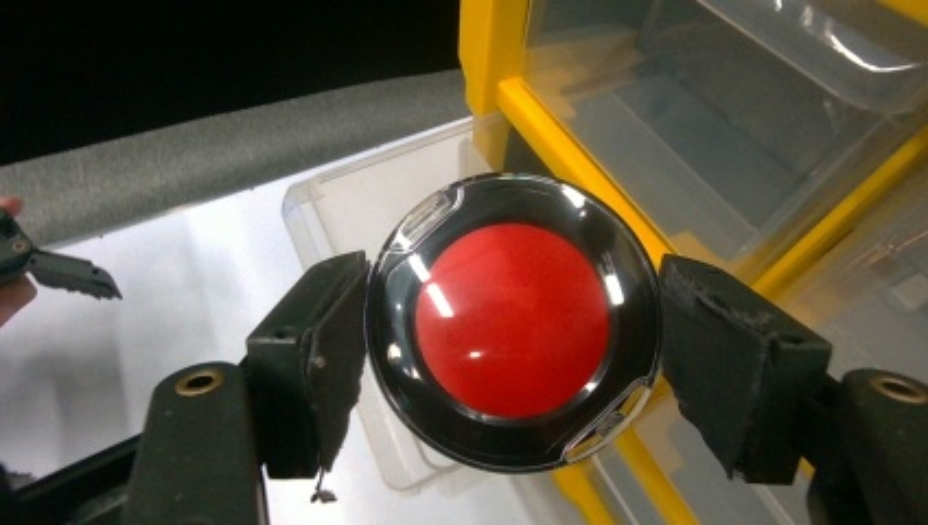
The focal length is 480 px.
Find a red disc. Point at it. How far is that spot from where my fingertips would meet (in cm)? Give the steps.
Where the fingertips would meet: at (501, 289), depth ~ 11.2 cm
Red disc: at (511, 302), depth ~ 8.4 cm
Forward = object depth - fingertip depth = 8.4 - 11.2 = -2.8 cm
Right of the fingertips ~ 0.0 cm
Down from the fingertips ~ 0.1 cm
Total distance = sqrt(forward**2 + right**2 + down**2) = sqrt((-2.8)**2 + 0.0**2 + 0.1**2) = 2.8 cm
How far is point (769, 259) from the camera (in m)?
0.118
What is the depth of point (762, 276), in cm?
11.9
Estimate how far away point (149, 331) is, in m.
0.354
